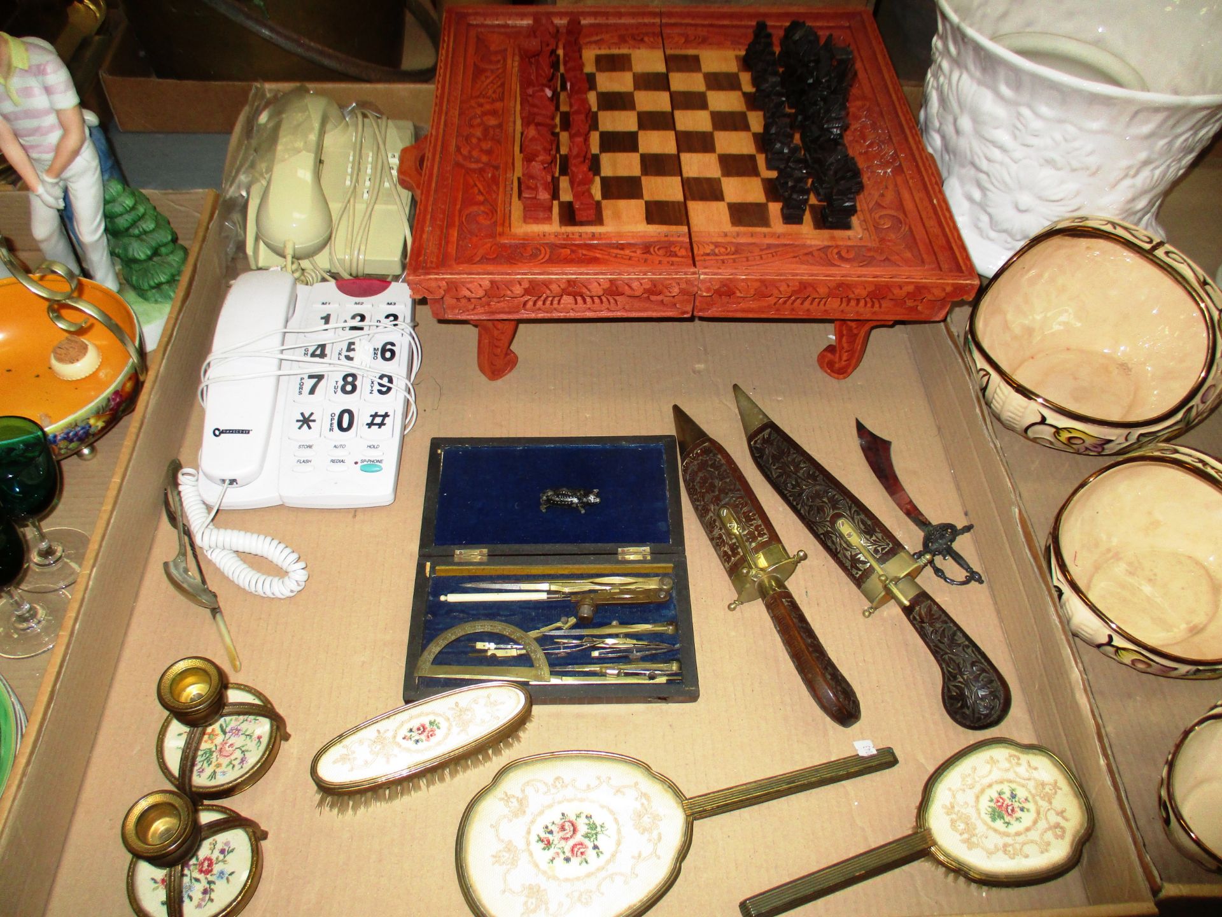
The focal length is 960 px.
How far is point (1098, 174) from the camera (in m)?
0.75
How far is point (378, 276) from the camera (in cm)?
86.7
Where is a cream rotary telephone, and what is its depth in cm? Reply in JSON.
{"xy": [326, 191], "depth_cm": 87.6}
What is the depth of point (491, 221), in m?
0.75
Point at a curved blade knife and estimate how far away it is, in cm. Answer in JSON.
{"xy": [849, 549], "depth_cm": 72.2}
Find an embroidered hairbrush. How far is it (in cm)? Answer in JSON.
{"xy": [418, 744], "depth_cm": 64.9}
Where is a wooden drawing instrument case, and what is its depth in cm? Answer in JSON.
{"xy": [550, 549], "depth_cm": 74.4}
